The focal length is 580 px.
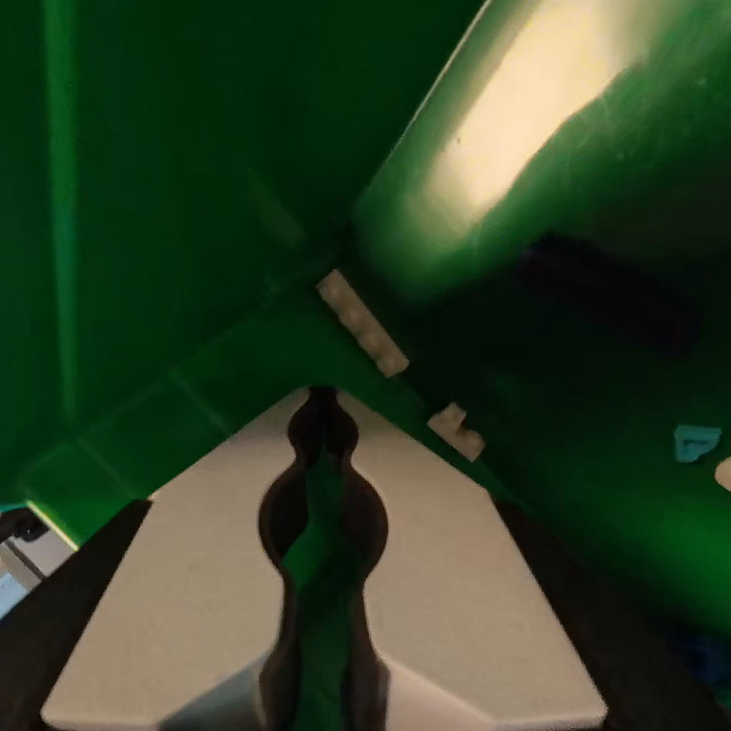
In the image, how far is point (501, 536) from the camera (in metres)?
0.088

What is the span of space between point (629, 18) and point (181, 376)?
0.334ft

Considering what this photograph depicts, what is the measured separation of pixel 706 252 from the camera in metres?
0.104

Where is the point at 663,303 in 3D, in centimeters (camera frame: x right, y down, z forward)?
(5.1, -1.0, 10.9)

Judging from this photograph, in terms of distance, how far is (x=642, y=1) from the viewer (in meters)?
0.093

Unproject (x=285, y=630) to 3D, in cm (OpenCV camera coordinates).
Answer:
(-1.0, 3.4, 6.9)

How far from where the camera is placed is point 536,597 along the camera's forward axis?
3.03 inches

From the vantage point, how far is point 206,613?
7.1 centimetres

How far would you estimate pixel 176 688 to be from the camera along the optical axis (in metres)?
0.061

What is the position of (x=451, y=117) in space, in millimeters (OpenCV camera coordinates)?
(15, -44, 117)

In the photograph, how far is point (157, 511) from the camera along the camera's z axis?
89 millimetres

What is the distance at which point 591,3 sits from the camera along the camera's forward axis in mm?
96

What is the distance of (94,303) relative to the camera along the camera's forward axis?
0.089 m
